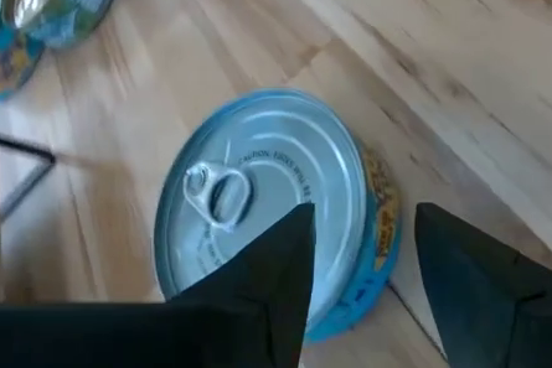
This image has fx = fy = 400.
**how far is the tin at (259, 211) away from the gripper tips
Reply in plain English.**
Close to 37 mm.

